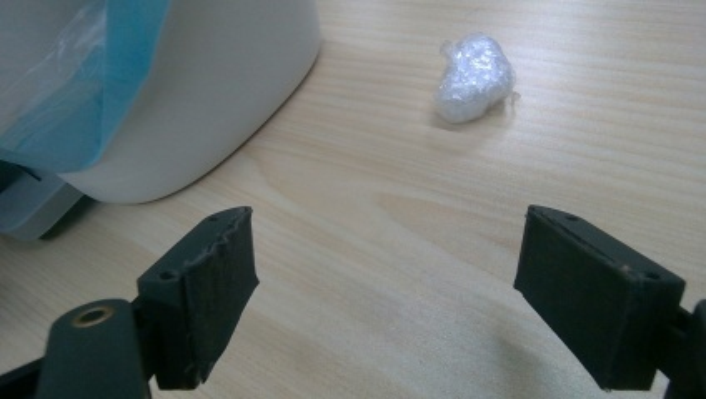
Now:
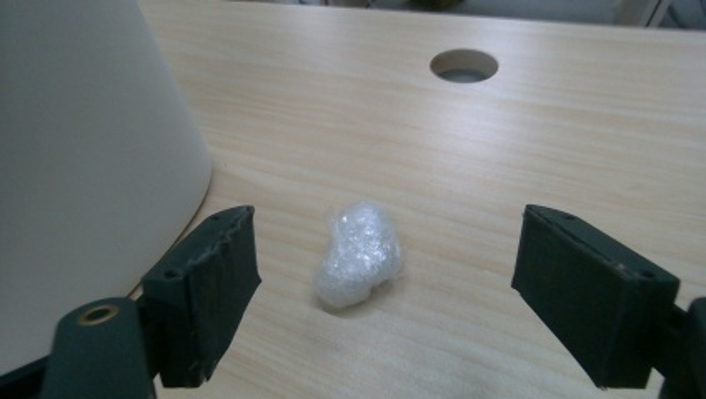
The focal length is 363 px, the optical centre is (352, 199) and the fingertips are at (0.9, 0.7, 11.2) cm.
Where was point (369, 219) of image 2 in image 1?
[485, 45]
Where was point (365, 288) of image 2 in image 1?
[483, 103]
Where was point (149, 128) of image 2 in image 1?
out of view
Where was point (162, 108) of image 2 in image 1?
out of view
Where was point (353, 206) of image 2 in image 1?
[470, 37]
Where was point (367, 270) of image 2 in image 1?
[486, 83]
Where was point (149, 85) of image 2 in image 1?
out of view
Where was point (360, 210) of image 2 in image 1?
[476, 38]
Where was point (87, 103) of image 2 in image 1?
out of view
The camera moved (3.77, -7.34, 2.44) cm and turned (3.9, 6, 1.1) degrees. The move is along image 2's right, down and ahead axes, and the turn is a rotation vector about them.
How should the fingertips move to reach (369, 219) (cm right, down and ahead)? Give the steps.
Same point in image 1: (485, 45)
Lens distortion: small
Corrected for the turn = (485, 45) rotated by (-3.9, -6, -1.1) degrees = (438, 76)
Parallax in y = 76 - 219 = -143 px
Pixels from centre = 76 - 199 = -123 px
Depth = (focal length * move down - pixels from centre * move ahead) / parallax = (363 * (-7.34) - (-123) * 2.44) / (-143) = (-2664.42 - (-300.12)) / (-143) = -2364.3 / (-143) = 16.5 cm
Right of the camera = (x - centre x) * depth / focal length = (369 - 352) * 16.5 / 363 = 0.8 cm
Down from the camera = (y - centre y) * depth / focal length = (219 - 199) * 16.5 / 363 = 0.9 cm
Offset = (right, down, depth) - fingertips = (0.8, 0.9, 16.5) - (0.9, 0.7, 11.2) = (-0.1, 0.2, 5.3) cm
Between the fingers? no
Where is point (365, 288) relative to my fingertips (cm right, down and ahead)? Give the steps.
Same point in image 1: (483, 103)
Lens distortion: small
Corrected for the turn = (483, 103) rotated by (-3.9, -6, -1.1) degrees = (438, 130)
Parallax in y = 130 - 288 = -158 px
Pixels from centre = 130 - 199 = -69 px
Depth = (focal length * move down - pixels from centre * move ahead) / parallax = (363 * (-7.34) - (-69) * 2.44) / (-158) = (-2664.42 - (-168.36)) / (-158) = -2496.06 / (-158) = 15.8 cm
Right of the camera = (x - centre x) * depth / focal length = (365 - 352) * 15.8 / 363 = 0.6 cm
Down from the camera = (y - centre y) * depth / focal length = (288 - 199) * 15.8 / 363 = 3.9 cm
Offset = (right, down, depth) - fingertips = (0.6, 3.9, 15.8) - (0.9, 0.7, 11.2) = (-0.3, 3.2, 4.6) cm
Between the fingers? no
